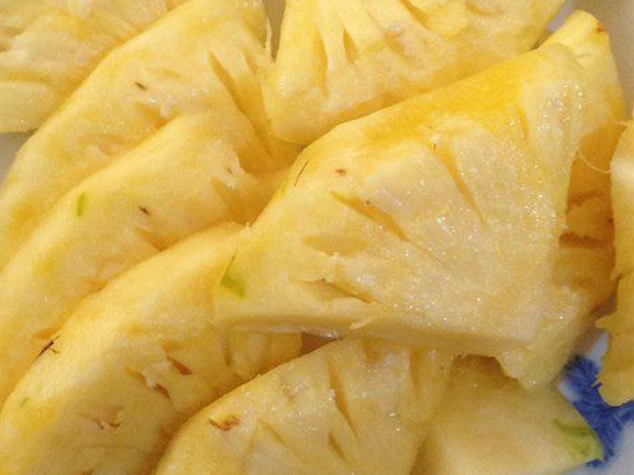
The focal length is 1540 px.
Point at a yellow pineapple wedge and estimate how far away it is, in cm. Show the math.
Pixel: (423, 216)
Opposite edges: (238, 323), (580, 122)
Apparent size = sqrt((580 - 238)**2 + (323 - 122)**2) = 397 px
Actual size ~ 8.0 cm
Distance from the camera = focal length * actual size / apparent size = 1540 * 8.0 / 397 = 31.0 cm
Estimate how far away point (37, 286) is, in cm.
33.0
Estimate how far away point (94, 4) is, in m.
0.35
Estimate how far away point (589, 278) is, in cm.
33.8
